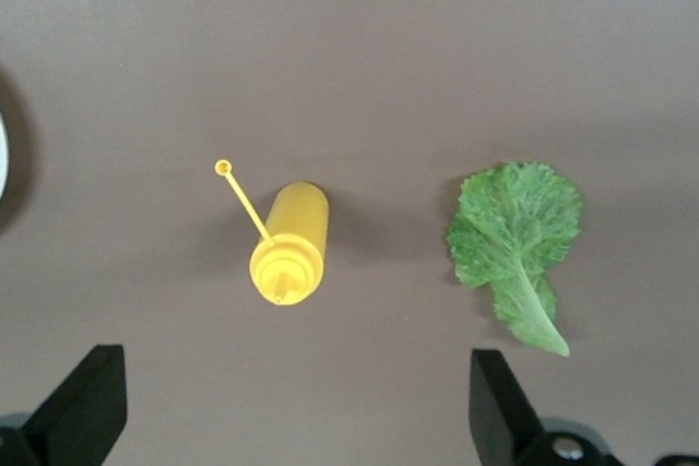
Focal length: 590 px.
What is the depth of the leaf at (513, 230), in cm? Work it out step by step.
True size ≈ 13.9 cm
Edge pixels: (505, 324), (520, 164)
Size in the image = sqrt((520 - 505)^2 + (324 - 164)^2) = 161 px
Depth = focal length * true size / size in the image = 590 * 13.9 / 161 = 50.9 cm
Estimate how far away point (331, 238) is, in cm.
52.1
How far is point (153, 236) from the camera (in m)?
0.521
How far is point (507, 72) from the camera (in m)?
0.493
